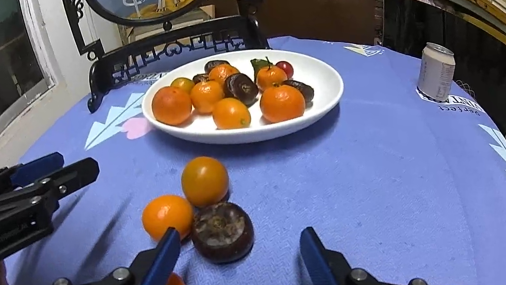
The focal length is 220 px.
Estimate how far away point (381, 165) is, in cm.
17.6
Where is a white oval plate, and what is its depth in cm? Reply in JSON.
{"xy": [312, 71], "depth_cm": 28.8}
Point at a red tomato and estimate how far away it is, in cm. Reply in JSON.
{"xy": [284, 65], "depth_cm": 28.7}
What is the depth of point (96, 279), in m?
0.135
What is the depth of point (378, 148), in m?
0.193
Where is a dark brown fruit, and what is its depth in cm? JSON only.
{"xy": [222, 229], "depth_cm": 13.0}
